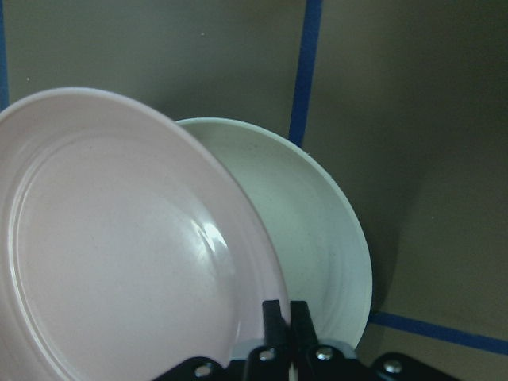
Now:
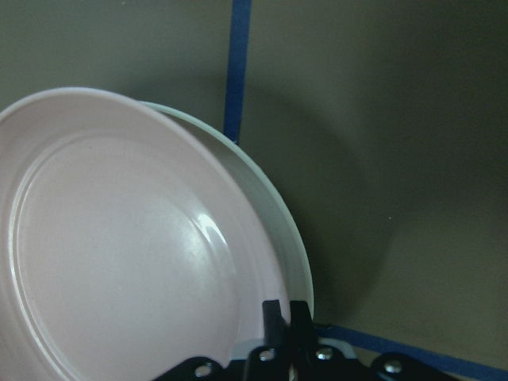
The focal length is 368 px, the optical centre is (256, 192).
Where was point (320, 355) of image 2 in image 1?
on the gripper
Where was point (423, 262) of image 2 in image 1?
[463, 253]
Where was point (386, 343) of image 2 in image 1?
[426, 325]
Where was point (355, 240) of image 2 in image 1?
[404, 234]
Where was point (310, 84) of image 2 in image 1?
[371, 97]
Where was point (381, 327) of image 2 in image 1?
[422, 311]
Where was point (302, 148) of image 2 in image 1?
[360, 152]
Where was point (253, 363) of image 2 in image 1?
on the gripper
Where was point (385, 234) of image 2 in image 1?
[430, 229]
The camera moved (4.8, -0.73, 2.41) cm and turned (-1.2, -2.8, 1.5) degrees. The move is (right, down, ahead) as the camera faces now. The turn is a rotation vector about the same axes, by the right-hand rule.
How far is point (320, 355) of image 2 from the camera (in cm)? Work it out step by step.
In image 1: it moves with the camera, so can't triangulate
Depth ~ 11.1 cm
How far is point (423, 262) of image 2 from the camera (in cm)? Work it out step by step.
In image 1: (463, 253)
Lens distortion: small
Without the rotation = (463, 253) rotated by (1.2, 2.8, -1.5) degrees = (488, 241)
Shift in x = 488 - 423 = 65 px
Pixels from centre = 488 - 256 = 232 px
Depth = (focal length * move right - pixels from centre * move ahead) / shift = (368 * 4.8 - 232 * 2.41) / 65 = (1766.4 - 559.12) / 65 = 1207.28 / 65 = 18.6 cm
